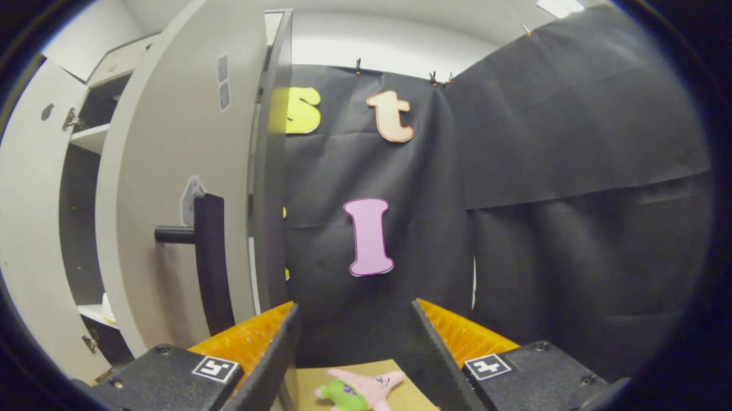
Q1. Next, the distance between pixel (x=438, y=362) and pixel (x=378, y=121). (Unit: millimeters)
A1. 1022 mm.

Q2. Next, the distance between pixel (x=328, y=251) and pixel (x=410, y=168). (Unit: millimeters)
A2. 486 mm.

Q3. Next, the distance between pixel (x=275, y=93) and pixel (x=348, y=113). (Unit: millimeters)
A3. 653 mm.

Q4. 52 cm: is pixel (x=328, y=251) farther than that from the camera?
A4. Yes.

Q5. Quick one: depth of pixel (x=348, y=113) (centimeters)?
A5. 97 cm.

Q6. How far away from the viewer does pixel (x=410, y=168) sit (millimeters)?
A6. 962 mm.

